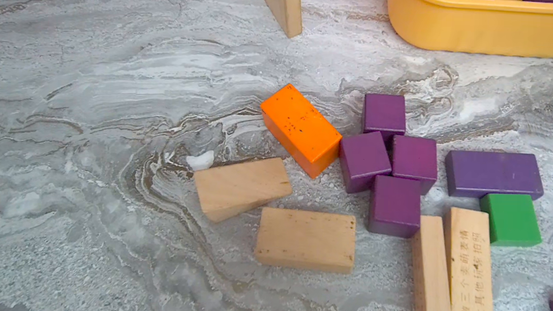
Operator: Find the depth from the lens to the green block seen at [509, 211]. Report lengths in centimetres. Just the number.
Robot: 23.4
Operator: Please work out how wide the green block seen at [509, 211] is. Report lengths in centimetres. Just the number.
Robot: 3.2
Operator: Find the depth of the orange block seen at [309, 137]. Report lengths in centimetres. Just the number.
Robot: 24.4
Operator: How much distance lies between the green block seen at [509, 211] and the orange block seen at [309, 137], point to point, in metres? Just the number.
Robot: 0.143
